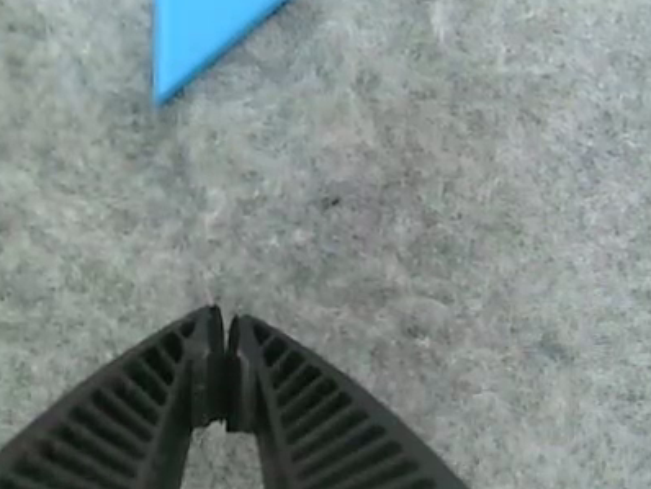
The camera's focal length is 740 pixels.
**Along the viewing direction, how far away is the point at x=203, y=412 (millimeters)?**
119 mm

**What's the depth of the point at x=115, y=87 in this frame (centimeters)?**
15.5 cm

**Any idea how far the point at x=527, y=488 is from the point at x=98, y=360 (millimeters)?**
103 mm

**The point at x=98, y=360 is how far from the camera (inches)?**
5.8 in

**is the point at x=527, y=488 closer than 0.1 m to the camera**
no

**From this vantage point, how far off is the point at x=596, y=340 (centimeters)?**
19.3 cm

